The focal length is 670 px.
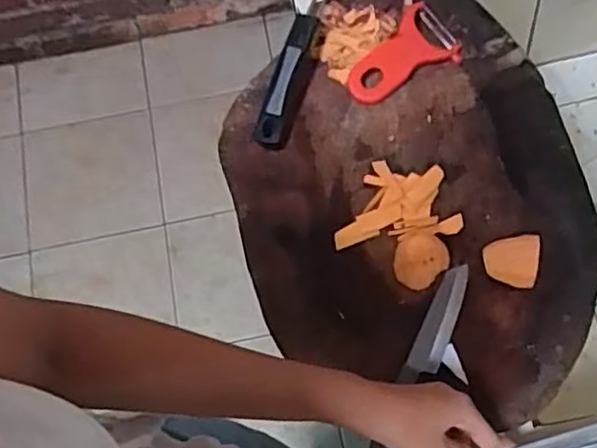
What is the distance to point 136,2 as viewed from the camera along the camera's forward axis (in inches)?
62.39

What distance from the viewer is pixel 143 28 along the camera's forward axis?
164.9 centimetres

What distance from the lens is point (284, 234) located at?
60.5 centimetres

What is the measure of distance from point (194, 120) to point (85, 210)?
0.305m

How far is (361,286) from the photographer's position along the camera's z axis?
58.2 centimetres

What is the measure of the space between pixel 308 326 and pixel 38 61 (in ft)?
4.313

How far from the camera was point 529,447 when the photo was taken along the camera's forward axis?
0.488 m

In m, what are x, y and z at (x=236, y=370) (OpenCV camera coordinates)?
(-0.038, 0.096, 0.436)

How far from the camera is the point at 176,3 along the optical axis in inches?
62.97

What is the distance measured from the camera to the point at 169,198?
5.047ft

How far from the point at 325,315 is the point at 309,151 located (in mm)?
155

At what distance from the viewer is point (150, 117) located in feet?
5.303

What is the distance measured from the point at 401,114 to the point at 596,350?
1.342 feet

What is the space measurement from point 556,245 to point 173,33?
1.302 m

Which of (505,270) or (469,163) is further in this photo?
(469,163)

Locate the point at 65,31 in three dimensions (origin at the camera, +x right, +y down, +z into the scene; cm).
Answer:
(-48.3, -40.2, 163.1)

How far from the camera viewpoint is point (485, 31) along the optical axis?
66.4 cm

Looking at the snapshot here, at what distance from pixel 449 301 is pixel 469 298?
18 millimetres

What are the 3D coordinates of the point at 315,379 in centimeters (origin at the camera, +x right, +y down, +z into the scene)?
(1.3, 10.4, 44.0)

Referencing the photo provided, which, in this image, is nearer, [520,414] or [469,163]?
[520,414]
